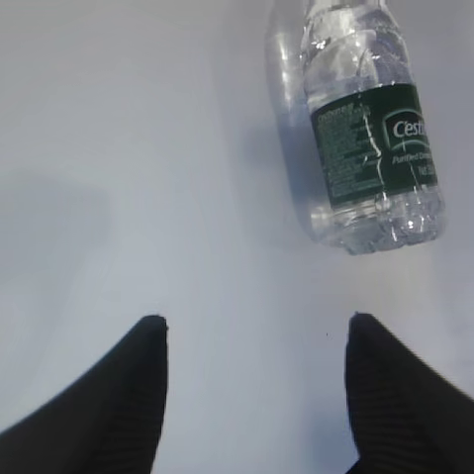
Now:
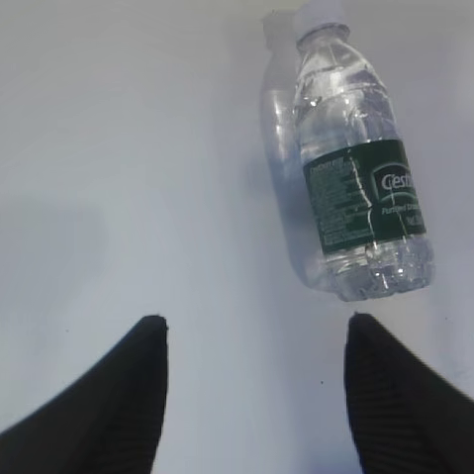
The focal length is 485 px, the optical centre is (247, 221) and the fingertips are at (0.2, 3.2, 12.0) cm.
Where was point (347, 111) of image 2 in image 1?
[357, 54]
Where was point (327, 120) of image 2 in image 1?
[336, 64]
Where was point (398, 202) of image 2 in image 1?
[409, 150]
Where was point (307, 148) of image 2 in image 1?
[314, 96]
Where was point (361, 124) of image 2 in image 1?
[373, 67]
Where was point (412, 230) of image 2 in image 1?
[423, 180]
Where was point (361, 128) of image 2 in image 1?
[373, 71]
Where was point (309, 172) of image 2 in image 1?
[317, 120]
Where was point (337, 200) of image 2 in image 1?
[346, 149]
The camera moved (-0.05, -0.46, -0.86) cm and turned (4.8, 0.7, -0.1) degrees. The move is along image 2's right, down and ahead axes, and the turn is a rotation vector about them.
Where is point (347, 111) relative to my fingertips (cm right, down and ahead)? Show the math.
Match in image 1: (357, 54)
Lens distortion: small
Without the rotation = (357, 54) rotated by (-4.8, -0.7, 0.1) degrees = (348, 99)
Disparity in y = 99 - 111 = -12 px
Pixels from centre = 99 - 221 = -122 px
Depth = (focal length * move down - pixels from centre * move ahead) / disparity = (485 * (-0.46) - (-122) * (-0.86)) / (-12) = (-223.1 - 104.92) / (-12) = -328.02 / (-12) = 27.3 cm
Right of the camera = (x - centre x) * depth / focal length = (347 - 247) * 27.3 / 485 = 5.6 cm
Down from the camera = (y - centre y) * depth / focal length = (111 - 221) * 27.3 / 485 = -6.2 cm
Offset = (right, down, depth) - fingertips = (5.6, -6.2, 27.3) - (0.2, 3.2, 12.0) = (5.4, -9.4, 15.3) cm
Between the fingers? no
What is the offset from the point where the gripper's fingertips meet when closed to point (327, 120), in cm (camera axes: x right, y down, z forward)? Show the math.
Match in image 1: (336, 64)
Lens distortion: small, but there's too little parallax to triangulate reliably
Depth ~ 27.3 cm
Right of the camera = (x - centre x) * depth / focal length = (327 - 247) * 27.3 / 485 = 4.5 cm
Down from the camera = (y - centre y) * depth / focal length = (120 - 221) * 27.3 / 485 = -5.7 cm
Offset = (right, down, depth) - fingertips = (4.5, -5.7, 27.3) - (0.2, 3.2, 12.0) = (4.3, -8.9, 15.3) cm
Between the fingers? no
